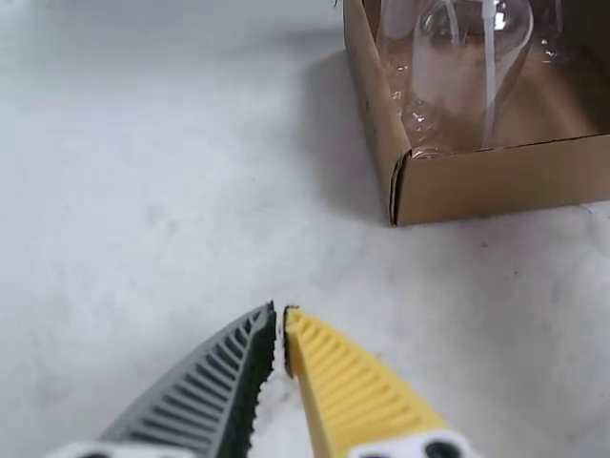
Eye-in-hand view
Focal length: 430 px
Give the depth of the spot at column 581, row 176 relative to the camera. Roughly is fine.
approximately 19 centimetres
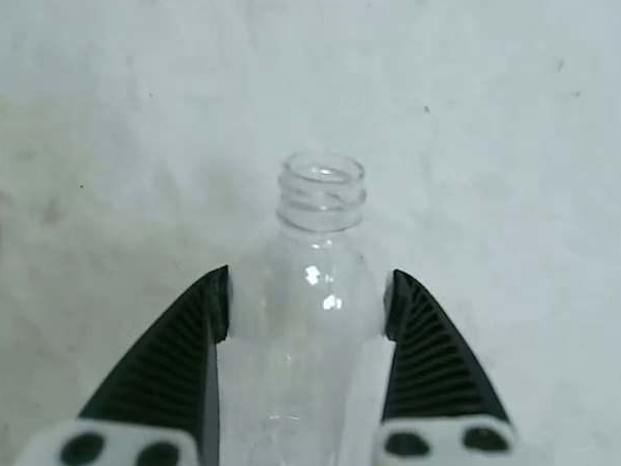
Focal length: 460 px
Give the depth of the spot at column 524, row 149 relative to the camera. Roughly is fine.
approximately 17 centimetres
